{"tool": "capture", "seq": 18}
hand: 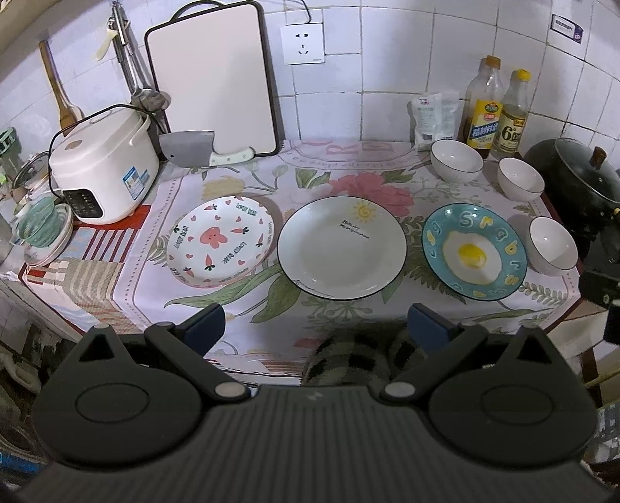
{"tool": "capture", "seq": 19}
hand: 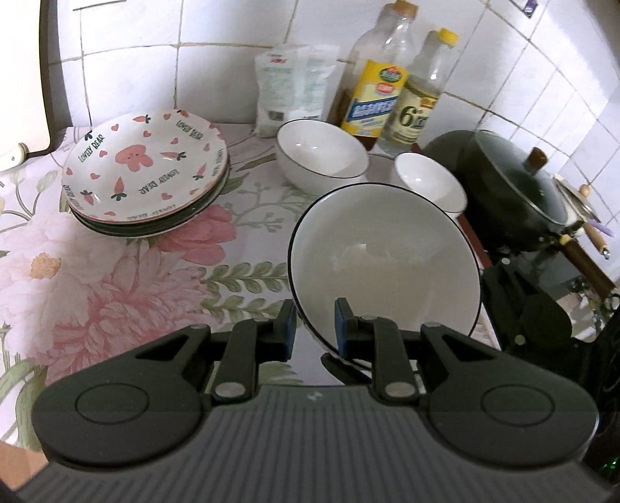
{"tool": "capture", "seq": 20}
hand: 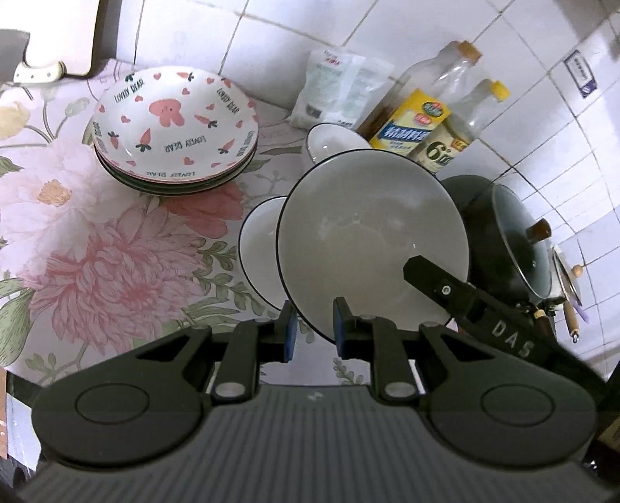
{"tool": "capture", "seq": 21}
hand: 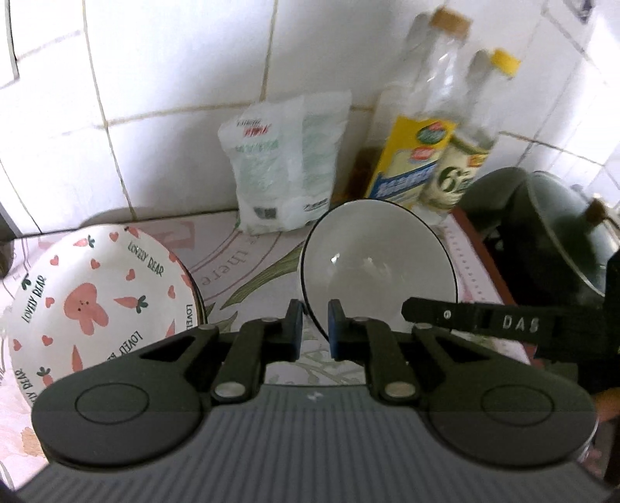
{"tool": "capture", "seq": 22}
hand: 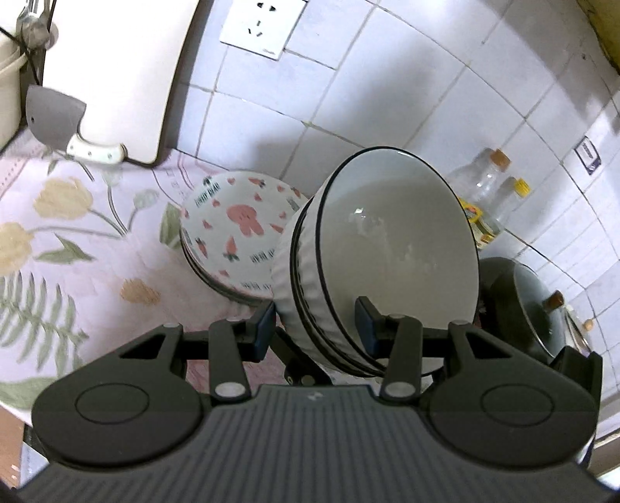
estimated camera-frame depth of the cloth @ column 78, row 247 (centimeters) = 26.2
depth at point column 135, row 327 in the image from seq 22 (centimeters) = 25.0
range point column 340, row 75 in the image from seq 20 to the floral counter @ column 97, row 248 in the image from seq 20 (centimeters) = 36.1
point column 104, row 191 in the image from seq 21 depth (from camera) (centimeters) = 24.8
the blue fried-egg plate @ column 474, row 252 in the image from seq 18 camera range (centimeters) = 44.5
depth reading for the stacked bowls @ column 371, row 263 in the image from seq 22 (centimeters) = 18.7
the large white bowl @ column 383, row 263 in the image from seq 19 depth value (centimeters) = 18.5
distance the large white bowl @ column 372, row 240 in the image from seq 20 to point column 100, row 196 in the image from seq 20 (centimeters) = 27.1
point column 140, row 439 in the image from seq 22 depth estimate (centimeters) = 3.9
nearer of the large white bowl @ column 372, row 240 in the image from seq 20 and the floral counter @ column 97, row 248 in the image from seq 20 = large white bowl
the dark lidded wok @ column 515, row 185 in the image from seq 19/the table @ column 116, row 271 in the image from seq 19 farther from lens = dark lidded wok
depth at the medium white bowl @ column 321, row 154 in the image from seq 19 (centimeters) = 37.6
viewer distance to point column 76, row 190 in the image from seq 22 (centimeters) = 29.8
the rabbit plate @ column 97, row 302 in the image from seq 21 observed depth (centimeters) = 20.4
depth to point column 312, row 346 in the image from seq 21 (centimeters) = 24.8
